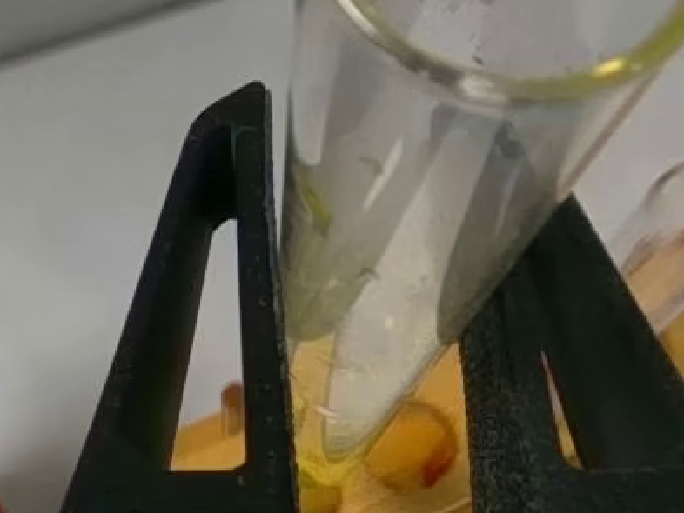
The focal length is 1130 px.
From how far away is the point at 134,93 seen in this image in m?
0.40

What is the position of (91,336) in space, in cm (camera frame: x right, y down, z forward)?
(-8.2, 2.6, 36.3)

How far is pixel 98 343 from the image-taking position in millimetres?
363

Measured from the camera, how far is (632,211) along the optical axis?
0.39 meters

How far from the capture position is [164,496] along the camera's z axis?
8.2cm

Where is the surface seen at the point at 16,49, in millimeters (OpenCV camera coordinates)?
(-121, -77, 404)

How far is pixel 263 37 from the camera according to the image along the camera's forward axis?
41.7 cm

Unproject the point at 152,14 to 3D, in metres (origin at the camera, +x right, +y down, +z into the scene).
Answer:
(-0.073, -0.092, 0.419)

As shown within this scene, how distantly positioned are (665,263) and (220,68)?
0.618ft

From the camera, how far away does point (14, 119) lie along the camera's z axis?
0.40m

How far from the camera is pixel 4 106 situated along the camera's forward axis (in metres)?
0.40

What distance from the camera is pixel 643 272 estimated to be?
0.954 ft

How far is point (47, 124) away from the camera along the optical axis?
39.6cm
